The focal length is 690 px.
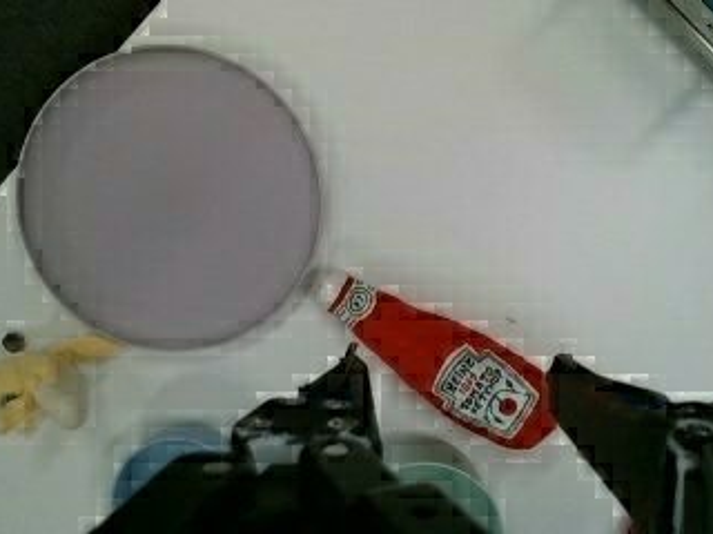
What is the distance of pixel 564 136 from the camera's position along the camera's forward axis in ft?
1.909

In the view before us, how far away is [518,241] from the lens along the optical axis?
0.578 m

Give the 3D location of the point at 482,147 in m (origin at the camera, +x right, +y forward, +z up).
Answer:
(0.104, 0.575, 0.099)

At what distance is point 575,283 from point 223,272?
28.9 cm

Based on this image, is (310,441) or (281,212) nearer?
(310,441)

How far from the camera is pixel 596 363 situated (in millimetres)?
582

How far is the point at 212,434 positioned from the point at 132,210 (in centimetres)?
19.4

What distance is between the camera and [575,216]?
22.95 inches

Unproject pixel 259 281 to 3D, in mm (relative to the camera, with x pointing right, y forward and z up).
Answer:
(-77, 544, -12)

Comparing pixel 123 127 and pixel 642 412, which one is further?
pixel 123 127

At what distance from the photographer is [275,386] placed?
568 millimetres

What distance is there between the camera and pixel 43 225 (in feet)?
1.740

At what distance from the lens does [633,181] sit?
0.587 m

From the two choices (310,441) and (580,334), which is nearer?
(310,441)

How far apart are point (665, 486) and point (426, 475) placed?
16.24 inches

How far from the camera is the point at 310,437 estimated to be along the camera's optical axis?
0.388 ft

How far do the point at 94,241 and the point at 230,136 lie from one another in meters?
0.134
